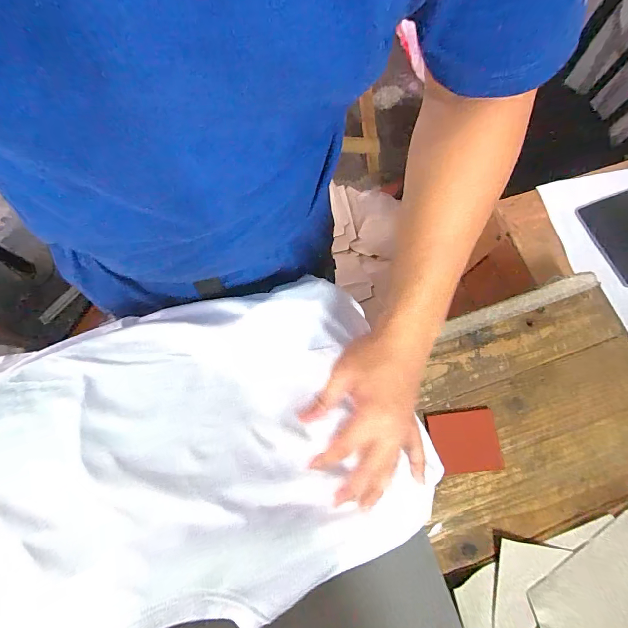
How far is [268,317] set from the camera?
373mm

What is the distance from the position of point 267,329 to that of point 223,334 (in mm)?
47

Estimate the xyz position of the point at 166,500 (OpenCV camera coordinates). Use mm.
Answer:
(-136, 172, 332)

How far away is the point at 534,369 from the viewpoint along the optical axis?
512 millimetres

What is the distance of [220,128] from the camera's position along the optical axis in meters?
0.287

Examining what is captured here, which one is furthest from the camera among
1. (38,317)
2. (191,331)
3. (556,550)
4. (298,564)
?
(38,317)

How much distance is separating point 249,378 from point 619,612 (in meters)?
0.505

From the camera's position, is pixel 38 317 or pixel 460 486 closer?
pixel 460 486

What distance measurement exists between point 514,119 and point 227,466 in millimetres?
386

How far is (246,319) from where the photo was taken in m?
0.375

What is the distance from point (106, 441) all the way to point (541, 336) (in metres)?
0.566

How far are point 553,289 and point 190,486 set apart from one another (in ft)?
1.821

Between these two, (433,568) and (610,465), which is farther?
(610,465)

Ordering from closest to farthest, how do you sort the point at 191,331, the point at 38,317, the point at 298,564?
the point at 298,564
the point at 191,331
the point at 38,317

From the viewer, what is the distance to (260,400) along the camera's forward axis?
362 mm

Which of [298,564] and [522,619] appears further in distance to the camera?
[522,619]

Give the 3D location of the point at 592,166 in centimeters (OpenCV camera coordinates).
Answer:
(72.9, -38.7, 94.2)

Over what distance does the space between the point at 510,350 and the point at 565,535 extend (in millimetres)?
237

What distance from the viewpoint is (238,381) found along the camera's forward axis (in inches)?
14.47

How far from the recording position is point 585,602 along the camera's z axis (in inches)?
16.66

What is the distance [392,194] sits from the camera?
1.344 m

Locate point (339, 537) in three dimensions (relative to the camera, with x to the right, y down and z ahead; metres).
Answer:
(0.023, 0.200, 0.321)

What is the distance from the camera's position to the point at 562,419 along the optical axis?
48.8 cm
